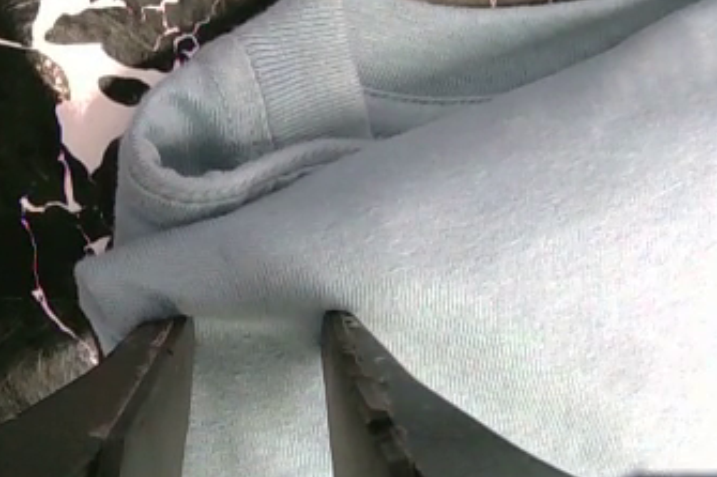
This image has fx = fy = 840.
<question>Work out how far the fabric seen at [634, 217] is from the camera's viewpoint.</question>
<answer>17 cm</answer>
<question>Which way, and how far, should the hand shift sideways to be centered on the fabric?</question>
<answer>8 cm right</answer>
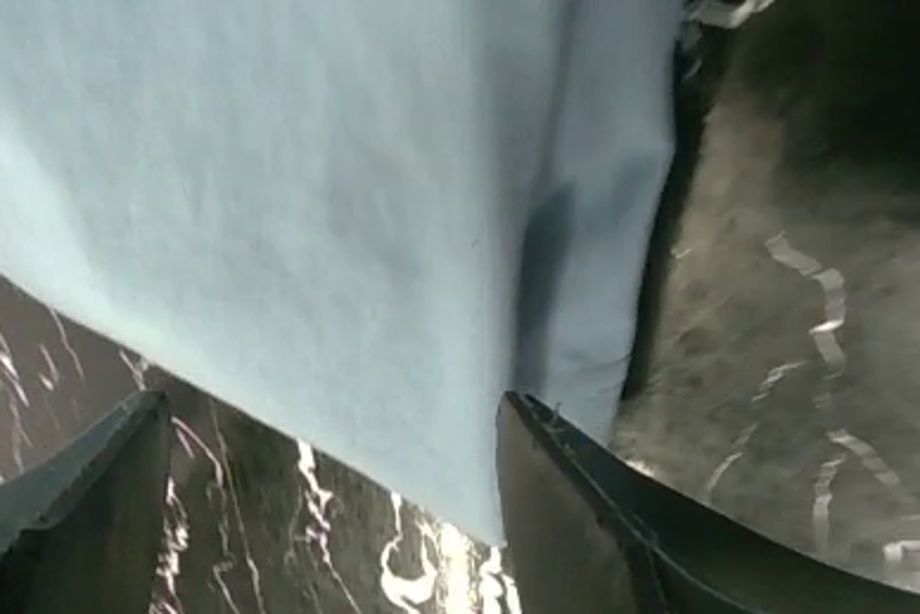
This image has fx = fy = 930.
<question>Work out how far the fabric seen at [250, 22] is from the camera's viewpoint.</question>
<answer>18 cm</answer>
